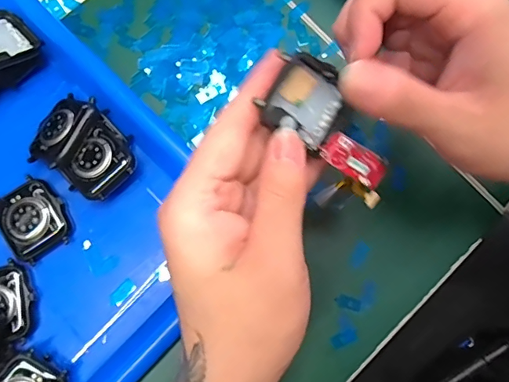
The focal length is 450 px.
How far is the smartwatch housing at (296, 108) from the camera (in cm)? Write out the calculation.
Edge pixels: (322, 61), (271, 132)
Actual span ≈ 3.9 cm
Span in pixels = √((322 − 271)² + (132 − 61)²) = 87 px
Depth = focal length × actual span ÷ span in pixels = 450 × 3.9 ÷ 87 = 20.2 cm
